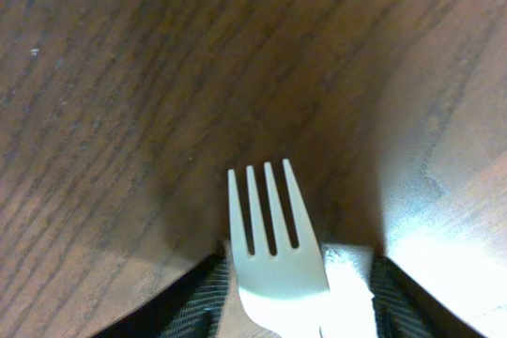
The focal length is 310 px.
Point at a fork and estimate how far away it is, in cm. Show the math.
Location: (283, 281)
Edges: (233, 261), (317, 244)
Apparent span = sqrt((317 - 233)^2 + (261 - 244)^2) = 86 px
True span: about 2.3 cm
Distance = focal length * true span / apparent span = 310 * 2.3 / 86 = 8.3 cm
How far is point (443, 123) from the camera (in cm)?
7.9
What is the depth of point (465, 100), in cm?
7.7
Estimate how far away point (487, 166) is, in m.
0.082
